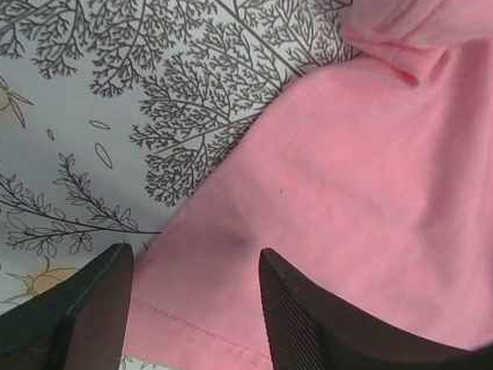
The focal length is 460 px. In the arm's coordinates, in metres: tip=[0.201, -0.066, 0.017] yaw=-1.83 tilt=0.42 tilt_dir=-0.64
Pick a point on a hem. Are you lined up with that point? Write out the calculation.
Hem: pixel (210, 355)
Spot straight below the gripper: (188, 245)
Error right in the picture ≈ 0.008 m
Error up in the picture ≈ -0.054 m
Picture right, in the arm's axes = (cos(yaw), sin(yaw)) = (cos(-1.83), sin(-1.83)) = (-0.256, -0.967)
Picture up, in the arm's axes = (-sin(yaw), cos(yaw)) = (0.967, -0.256)
Move = error right × picture right + error up × picture up = 0.008 × (-0.256, -0.967) + (-0.054) × (0.967, -0.256) = (-0.054, 0.006) m
New position = tip + move = (0.201, -0.066) + (-0.054, 0.006) = (0.147, -0.060) m
Distance to move = √((-0.054)² + 0.006²) = 0.054 m
Lined up (within 0.02 m)? 0.054 ≥ 0.02, so no
